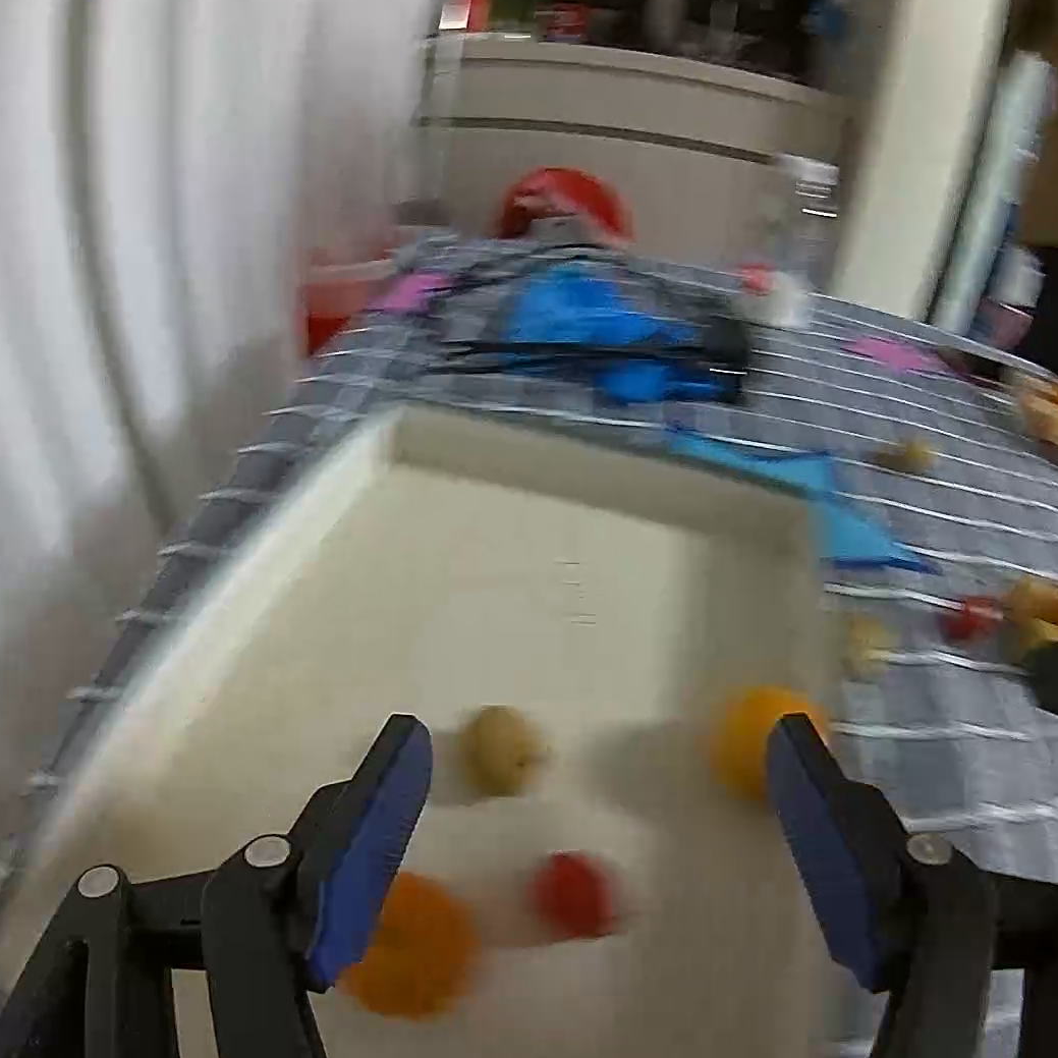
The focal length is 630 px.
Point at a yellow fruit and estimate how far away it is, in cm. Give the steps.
Location: (756, 710)
Endpoints: (718, 779), (801, 695)
Size in the image = √((801 − 718)² + (779 − 695)²) = 118 px
True size ≈ 3.6 cm
Depth = focal length × true size ÷ size in the image = 630 × 3.6 ÷ 118 = 19.2 cm
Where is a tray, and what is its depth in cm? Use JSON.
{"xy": [456, 563], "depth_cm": 24.8}
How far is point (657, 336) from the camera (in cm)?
39.7
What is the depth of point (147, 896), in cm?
6.1
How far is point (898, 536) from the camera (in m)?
0.310
